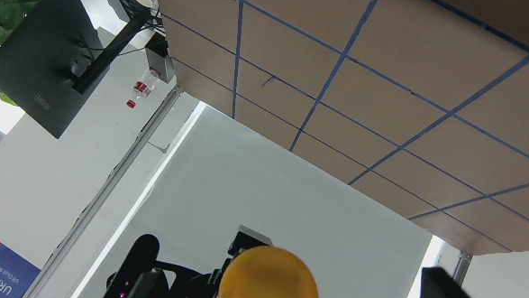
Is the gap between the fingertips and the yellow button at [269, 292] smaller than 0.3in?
No
